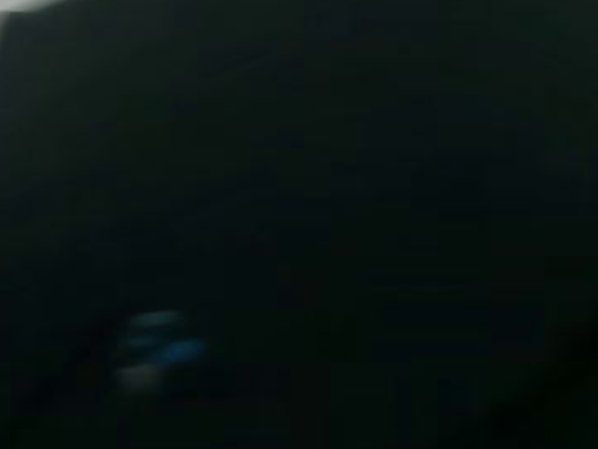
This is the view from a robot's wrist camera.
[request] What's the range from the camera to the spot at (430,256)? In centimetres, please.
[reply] about 37.0 centimetres
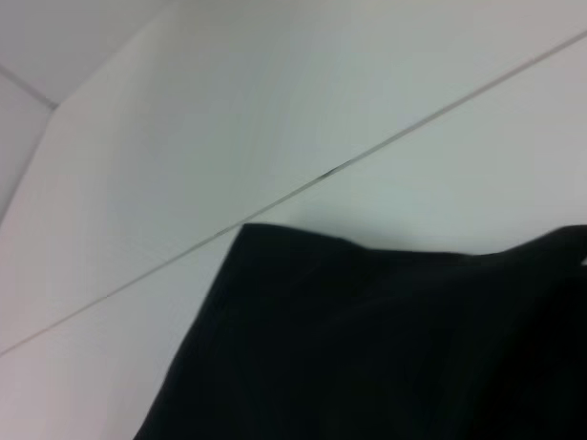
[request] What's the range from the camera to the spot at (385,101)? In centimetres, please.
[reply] about 41.8 centimetres
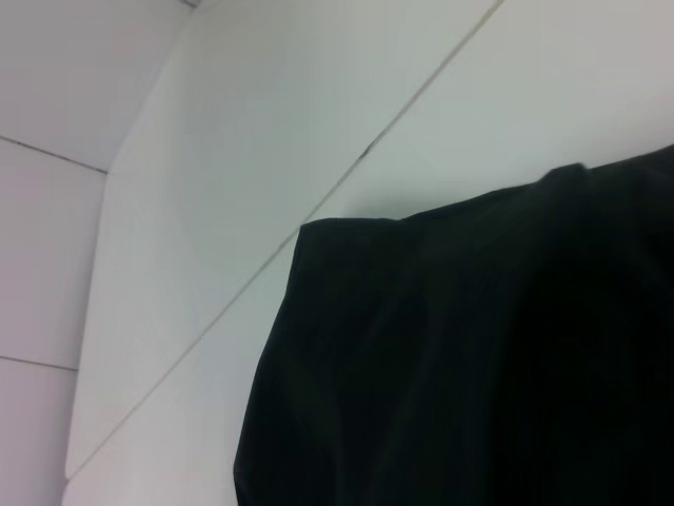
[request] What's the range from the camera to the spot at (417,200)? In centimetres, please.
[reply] about 37.2 centimetres
